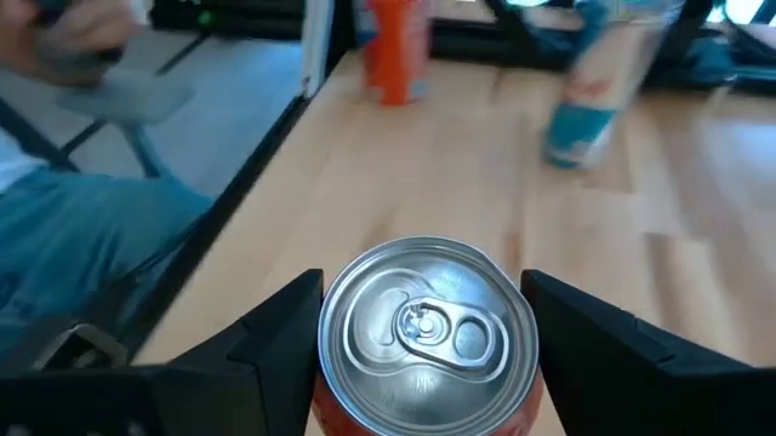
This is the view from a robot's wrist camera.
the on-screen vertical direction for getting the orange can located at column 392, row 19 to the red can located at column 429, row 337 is down
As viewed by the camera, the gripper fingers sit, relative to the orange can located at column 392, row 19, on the right.
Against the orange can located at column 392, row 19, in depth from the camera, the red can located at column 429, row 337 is closer.
